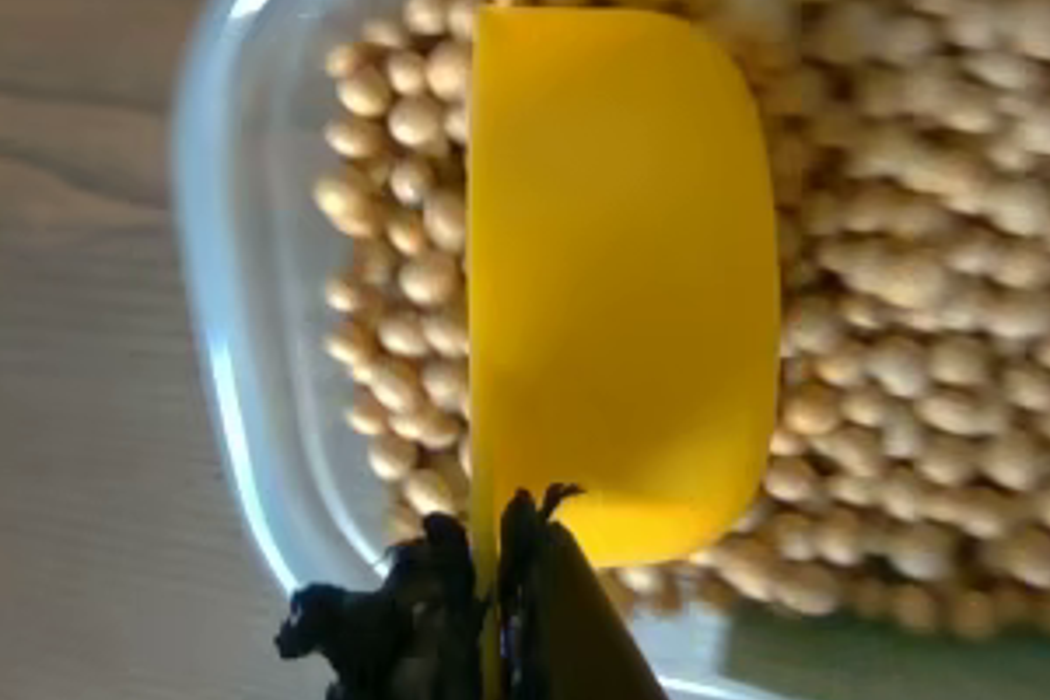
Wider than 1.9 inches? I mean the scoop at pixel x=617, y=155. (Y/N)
N
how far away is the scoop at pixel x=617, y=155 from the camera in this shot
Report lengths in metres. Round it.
Roughly 0.12 metres
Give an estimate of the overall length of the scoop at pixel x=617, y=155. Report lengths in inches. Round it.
Roughly 2 inches
